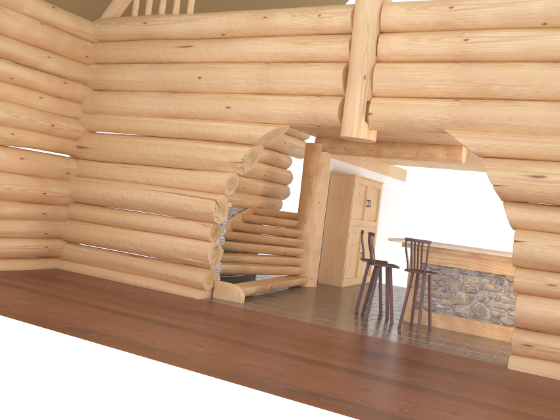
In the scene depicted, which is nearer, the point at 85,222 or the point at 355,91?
the point at 355,91

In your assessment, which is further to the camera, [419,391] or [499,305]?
[499,305]

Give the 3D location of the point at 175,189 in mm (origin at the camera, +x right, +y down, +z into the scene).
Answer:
(-1668, -322, 9378)

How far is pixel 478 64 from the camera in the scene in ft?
23.6

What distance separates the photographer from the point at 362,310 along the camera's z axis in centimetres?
916

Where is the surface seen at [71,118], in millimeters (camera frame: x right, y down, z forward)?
(-3656, -1612, 10341)

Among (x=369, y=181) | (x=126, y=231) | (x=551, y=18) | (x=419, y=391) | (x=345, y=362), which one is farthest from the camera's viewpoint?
(x=369, y=181)

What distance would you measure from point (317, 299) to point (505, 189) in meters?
4.32

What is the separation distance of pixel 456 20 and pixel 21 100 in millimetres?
6714

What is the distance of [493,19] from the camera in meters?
7.15

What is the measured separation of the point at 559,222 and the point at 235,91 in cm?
497

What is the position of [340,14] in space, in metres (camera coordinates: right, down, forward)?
(0.85, -2.74, 8.12)

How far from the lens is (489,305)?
857cm

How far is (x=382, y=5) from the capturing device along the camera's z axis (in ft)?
25.8

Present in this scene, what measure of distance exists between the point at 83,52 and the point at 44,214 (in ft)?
9.44

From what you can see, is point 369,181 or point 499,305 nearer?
point 499,305

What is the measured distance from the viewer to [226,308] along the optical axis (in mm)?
8450

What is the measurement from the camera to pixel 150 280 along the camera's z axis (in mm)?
9429

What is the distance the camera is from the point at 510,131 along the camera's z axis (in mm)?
7005

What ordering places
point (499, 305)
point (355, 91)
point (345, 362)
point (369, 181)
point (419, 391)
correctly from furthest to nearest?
point (369, 181), point (499, 305), point (355, 91), point (345, 362), point (419, 391)

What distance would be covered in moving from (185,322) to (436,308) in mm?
3971

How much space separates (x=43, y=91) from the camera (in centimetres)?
966

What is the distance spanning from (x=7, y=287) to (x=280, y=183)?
260 inches
